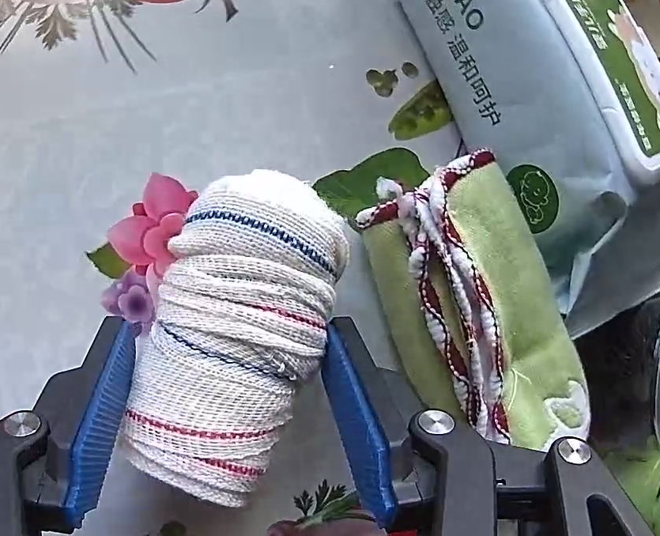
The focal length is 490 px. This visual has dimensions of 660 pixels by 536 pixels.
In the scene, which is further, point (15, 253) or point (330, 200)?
point (330, 200)

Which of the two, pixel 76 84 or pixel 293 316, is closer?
pixel 293 316

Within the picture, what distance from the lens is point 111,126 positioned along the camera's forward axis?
0.138 metres

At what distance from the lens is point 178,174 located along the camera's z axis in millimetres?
144

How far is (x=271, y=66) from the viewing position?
16.1cm

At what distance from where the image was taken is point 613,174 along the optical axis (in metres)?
0.136

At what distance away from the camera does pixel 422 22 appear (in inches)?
6.85

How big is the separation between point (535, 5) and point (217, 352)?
14.6 centimetres

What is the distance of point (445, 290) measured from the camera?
135 millimetres

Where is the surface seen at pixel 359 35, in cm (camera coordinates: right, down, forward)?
(1.5, -9.1, 17.8)

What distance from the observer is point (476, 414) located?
0.137 m

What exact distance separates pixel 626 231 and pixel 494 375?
0.071 m

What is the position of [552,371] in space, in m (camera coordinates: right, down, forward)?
(0.075, 0.035, 0.148)

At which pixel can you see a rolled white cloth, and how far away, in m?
(239, 333), 0.105 m

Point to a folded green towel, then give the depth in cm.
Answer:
(472, 309), 13.3 cm

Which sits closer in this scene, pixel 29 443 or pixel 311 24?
pixel 29 443

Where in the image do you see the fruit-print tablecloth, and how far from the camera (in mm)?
(5, 151), 124 mm

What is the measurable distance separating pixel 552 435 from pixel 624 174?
0.085 m

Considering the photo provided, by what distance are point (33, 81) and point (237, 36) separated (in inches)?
2.93

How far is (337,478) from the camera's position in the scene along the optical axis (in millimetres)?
152
